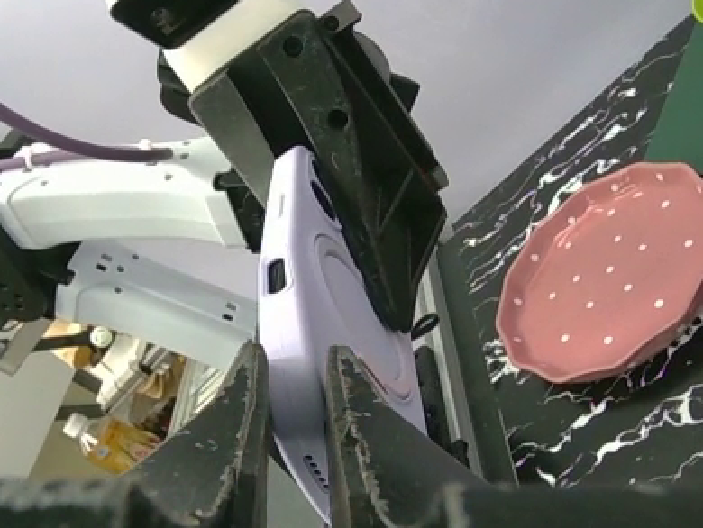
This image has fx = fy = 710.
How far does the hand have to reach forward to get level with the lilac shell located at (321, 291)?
~3.5 centimetres.
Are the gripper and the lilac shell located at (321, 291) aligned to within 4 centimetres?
Yes.
